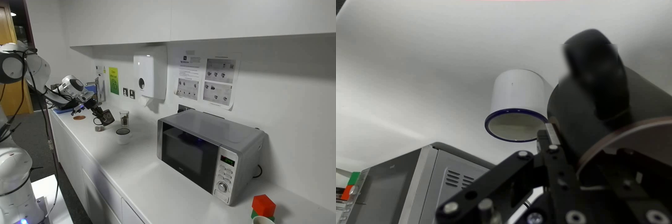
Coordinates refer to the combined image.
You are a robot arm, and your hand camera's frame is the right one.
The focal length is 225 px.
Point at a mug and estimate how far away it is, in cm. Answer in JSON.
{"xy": [650, 96], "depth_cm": 13.3}
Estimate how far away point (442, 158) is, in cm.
50.8
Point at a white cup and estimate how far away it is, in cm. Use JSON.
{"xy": [519, 90], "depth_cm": 29.7}
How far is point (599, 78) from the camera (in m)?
0.118
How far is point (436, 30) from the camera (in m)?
0.276
